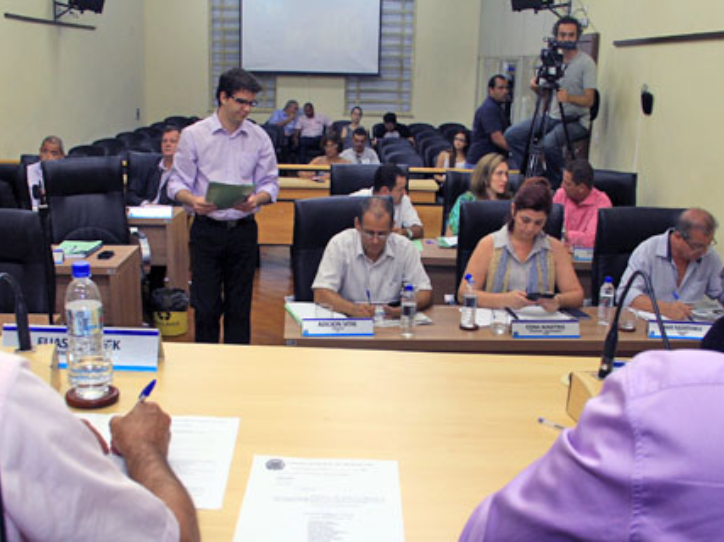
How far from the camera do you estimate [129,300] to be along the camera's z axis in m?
3.80

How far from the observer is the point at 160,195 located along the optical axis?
17.8ft

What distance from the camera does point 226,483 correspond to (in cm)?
139

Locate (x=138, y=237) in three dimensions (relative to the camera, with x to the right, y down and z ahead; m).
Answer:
(-1.38, -0.20, 4.44)

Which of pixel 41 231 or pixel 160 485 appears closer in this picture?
pixel 160 485

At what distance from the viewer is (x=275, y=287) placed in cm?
576

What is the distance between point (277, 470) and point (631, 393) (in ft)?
2.83

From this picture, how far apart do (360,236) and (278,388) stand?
52.1 inches

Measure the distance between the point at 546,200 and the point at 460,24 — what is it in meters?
10.9

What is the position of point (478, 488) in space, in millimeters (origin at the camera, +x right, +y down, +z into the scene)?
(229, 427, 1411)

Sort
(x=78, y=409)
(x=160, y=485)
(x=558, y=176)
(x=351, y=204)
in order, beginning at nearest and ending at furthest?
(x=160, y=485) < (x=78, y=409) < (x=351, y=204) < (x=558, y=176)

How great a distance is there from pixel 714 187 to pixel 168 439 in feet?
12.8

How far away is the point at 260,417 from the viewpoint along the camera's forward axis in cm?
167

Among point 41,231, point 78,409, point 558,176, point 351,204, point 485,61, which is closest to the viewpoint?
point 78,409

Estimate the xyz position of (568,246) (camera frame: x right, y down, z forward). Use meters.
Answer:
(1.19, -0.14, 4.13)

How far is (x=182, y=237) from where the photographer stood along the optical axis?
503 centimetres

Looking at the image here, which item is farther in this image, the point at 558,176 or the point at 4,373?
the point at 558,176

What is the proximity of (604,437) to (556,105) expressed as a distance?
5.90 m

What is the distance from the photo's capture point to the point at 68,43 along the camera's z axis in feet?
28.4

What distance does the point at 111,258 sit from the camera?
362cm

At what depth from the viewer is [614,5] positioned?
20.0ft

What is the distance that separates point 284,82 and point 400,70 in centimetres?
215

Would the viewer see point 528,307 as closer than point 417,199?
Yes
